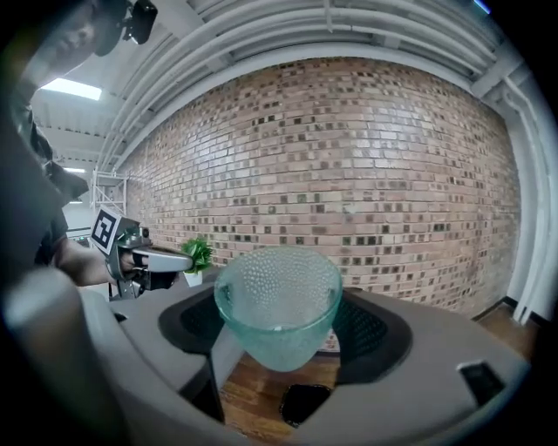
**Check whether pixel (366, 282) lies at a greater depth than pixel (172, 290). Write 1 for yes and 0 for no.**
1

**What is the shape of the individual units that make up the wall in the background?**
Rectangular

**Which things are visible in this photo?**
The photo shows a translucent textured cup, gripper jaws, a brick wall, a green plant, a person, a black-and-white square marker, and white overhead pipes.

**How much farther from the camera is pixel (377, 242) than pixel (323, 269)?**
roughly 53.9 centimetres

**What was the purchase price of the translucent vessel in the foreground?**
The purchase price of the vessel cannot be determined from the photo.

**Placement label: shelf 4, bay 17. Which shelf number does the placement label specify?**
The placement label specifies shelf 4.

**distance from pixel (319, 138) to pixel (163, 171)?**
roughly 151.5 centimetres

**The upright green cup seen at (277, 306) or pixel (319, 138): which one is farther away from the camera?**
pixel (319, 138)

